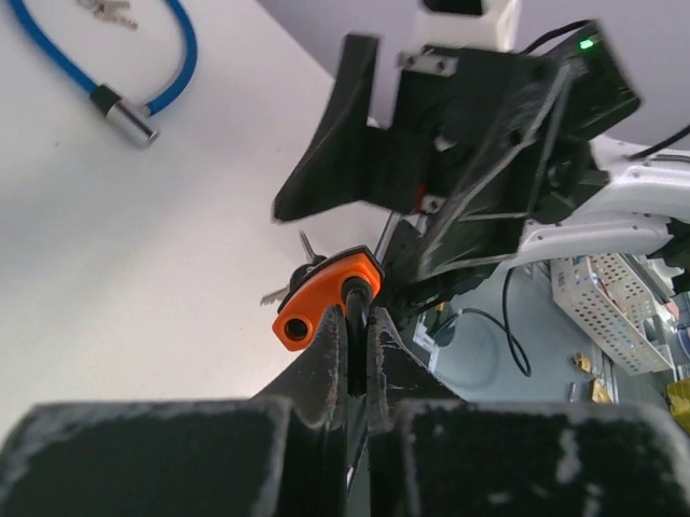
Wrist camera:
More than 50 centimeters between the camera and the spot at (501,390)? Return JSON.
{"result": true}
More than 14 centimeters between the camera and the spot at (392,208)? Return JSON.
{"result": true}
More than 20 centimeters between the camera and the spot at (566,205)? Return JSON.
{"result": true}
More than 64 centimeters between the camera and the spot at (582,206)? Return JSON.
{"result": false}
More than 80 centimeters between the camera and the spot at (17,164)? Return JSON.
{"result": false}
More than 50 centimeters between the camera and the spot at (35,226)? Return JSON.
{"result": false}
